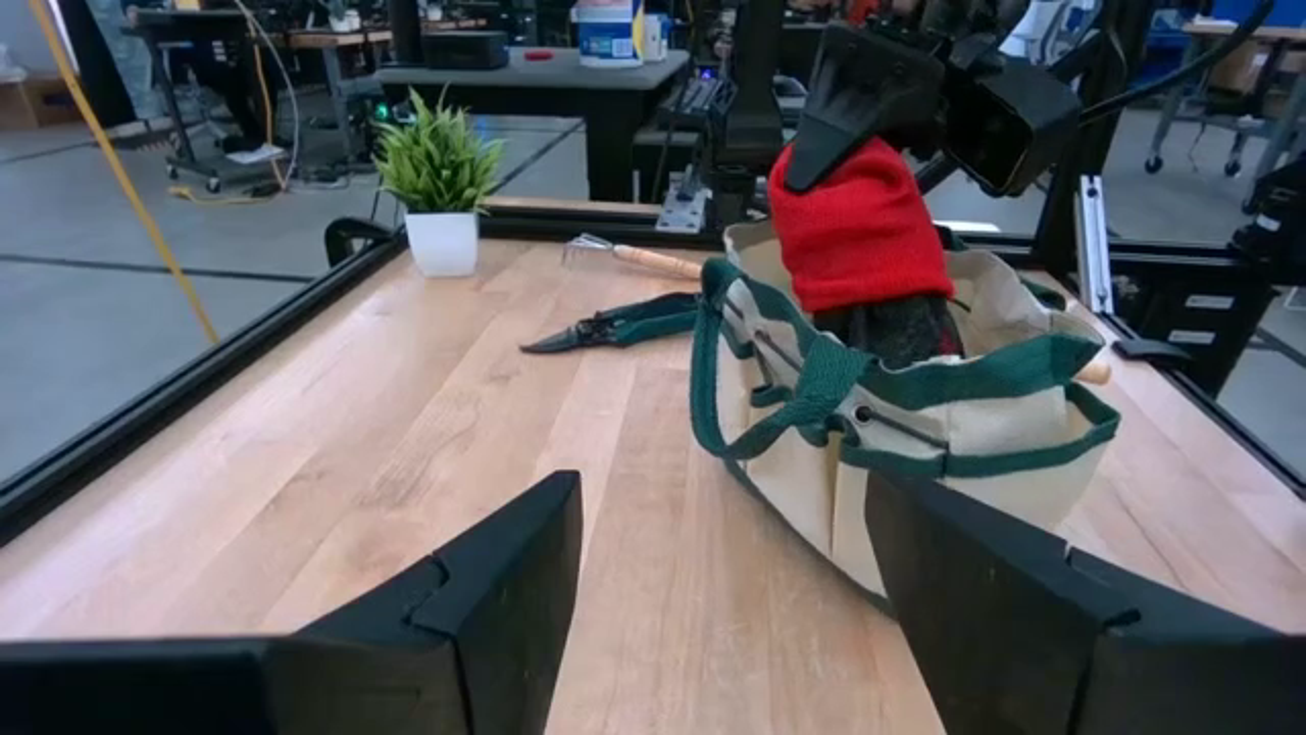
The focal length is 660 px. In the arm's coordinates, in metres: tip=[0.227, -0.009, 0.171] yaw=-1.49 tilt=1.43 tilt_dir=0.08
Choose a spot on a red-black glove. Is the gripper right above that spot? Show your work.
Red-black glove: at (856, 225)
Where the gripper would land: below the picture
Offset right in the picture ≈ 0.076 m
Offset up in the picture ≈ 0.199 m
Picture right, in the arm's axes = (cos(yaw), sin(yaw)) = (cos(-1.49), sin(-1.49)) = (0.081, -0.997)
Picture up, in the arm's axes = (-sin(yaw), cos(yaw)) = (0.997, 0.081)
Move = offset right * picture right + offset up * picture up = 0.076 * (0.081, -0.997) + 0.199 * (0.997, 0.081) = (0.205, -0.060) m
New position = tip + move = (0.227, -0.009) + (0.205, -0.060) = (0.432, -0.069) m
Distance to move = sqrt(0.205^2 + (-0.060)^2) = 0.214 m
Lined up (within 0.02 m)? 0.214 >= 0.02, so no
